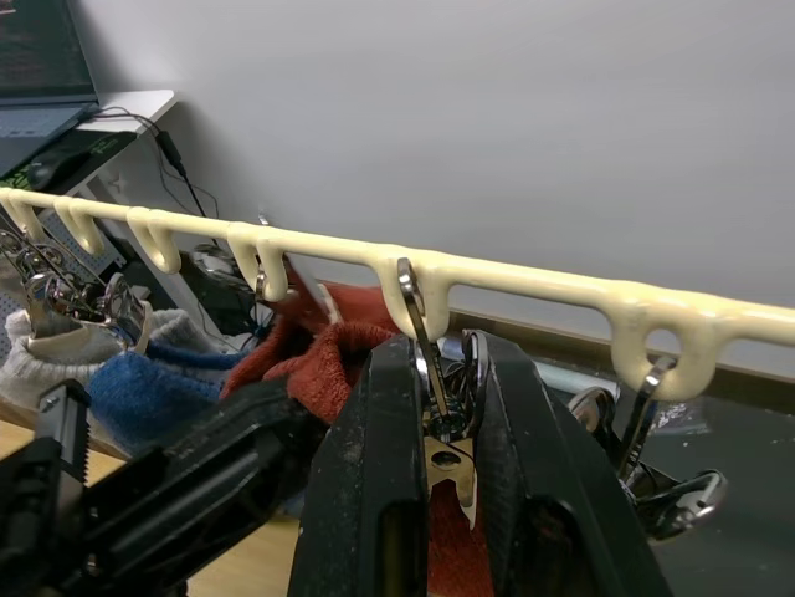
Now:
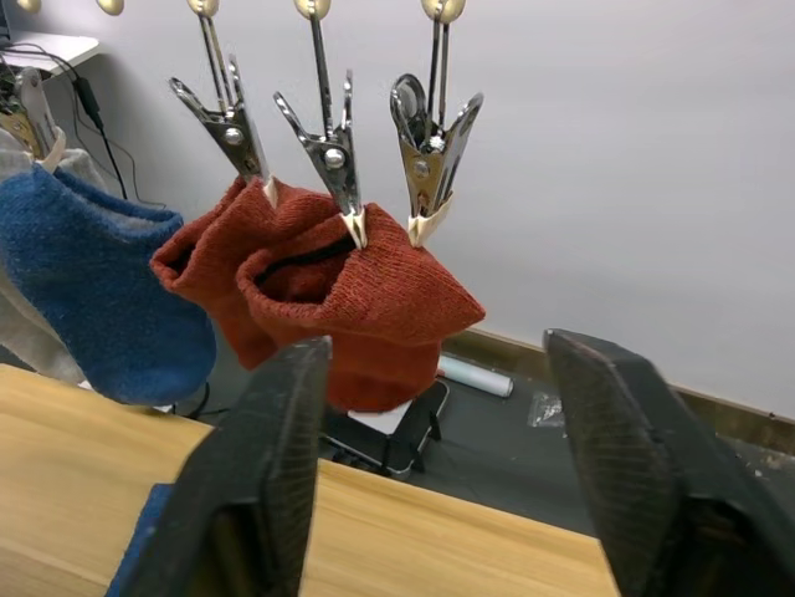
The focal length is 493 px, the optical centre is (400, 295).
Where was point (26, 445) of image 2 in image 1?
hidden
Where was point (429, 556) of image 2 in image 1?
out of view
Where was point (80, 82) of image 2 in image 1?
[162, 136]
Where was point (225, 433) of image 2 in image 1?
on the gripper
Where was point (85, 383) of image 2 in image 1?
hidden
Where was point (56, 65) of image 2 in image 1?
[140, 124]
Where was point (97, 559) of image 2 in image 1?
out of view
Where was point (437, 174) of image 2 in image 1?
moved
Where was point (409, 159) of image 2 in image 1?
moved
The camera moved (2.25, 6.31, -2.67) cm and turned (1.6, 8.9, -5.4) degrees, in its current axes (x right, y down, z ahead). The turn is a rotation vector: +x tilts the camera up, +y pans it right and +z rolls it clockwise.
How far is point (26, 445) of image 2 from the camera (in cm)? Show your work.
In image 1: hidden, so can't triangulate
Estimated depth: about 32.4 cm
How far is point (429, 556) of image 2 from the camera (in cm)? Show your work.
In image 1: out of view, so can't triangulate
Estimated depth: about 28.1 cm
